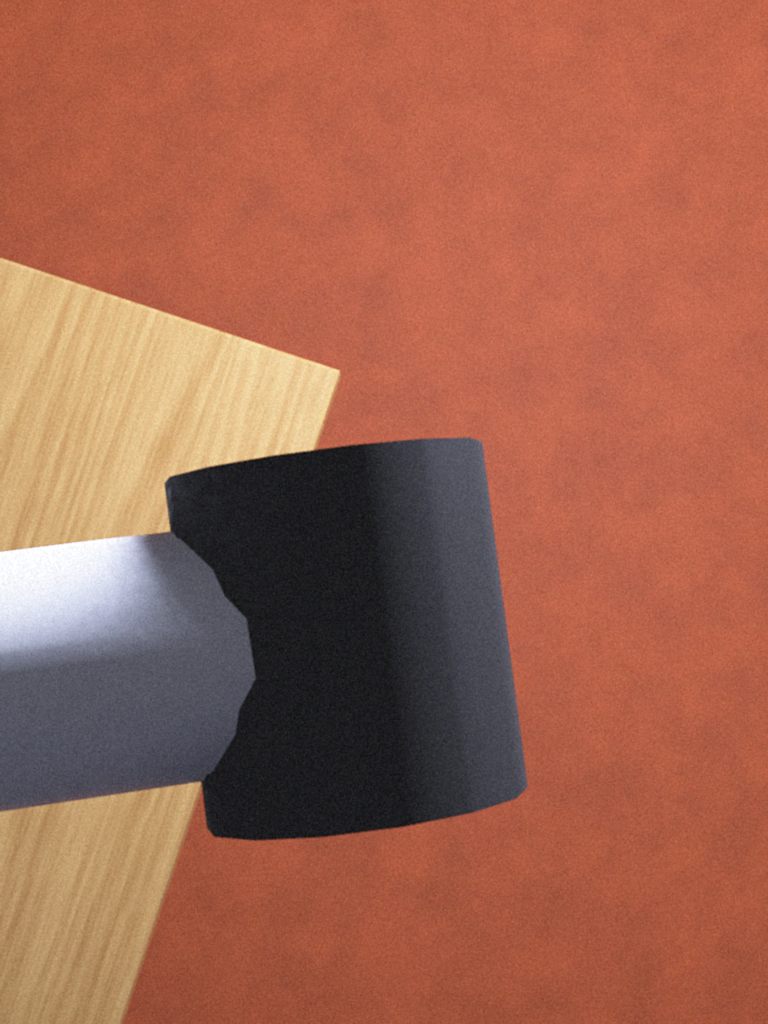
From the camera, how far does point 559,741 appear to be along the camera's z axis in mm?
1848

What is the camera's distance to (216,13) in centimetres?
188.5

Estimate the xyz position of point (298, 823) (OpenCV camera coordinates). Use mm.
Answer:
(-17, 63, 326)

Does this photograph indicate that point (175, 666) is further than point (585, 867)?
No

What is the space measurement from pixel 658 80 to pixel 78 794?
168.4cm

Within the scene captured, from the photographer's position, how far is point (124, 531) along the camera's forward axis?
94.1 centimetres

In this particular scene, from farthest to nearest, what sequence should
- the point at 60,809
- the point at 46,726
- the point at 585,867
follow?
1. the point at 585,867
2. the point at 60,809
3. the point at 46,726

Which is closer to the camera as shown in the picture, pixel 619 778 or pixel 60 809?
pixel 60 809

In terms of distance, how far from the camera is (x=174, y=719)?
33.0 cm

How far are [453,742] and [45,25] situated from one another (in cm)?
172.3

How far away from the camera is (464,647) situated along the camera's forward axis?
0.335 m

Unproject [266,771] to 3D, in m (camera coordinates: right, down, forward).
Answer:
(-0.024, 0.053, 0.329)

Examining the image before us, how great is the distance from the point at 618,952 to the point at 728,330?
0.727 m

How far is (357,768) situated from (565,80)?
1.667 metres

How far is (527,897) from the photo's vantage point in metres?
1.841

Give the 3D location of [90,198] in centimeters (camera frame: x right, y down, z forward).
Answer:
(-34.2, -36.6, 187.7)

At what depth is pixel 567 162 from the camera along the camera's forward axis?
1.877 meters

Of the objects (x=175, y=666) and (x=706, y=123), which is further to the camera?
(x=706, y=123)

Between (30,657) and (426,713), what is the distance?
0.081 meters

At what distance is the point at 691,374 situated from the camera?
73.44 inches

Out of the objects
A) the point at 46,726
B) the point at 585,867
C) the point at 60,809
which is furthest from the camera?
the point at 585,867

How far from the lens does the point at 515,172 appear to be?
1876 mm

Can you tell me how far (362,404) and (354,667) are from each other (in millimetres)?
1548
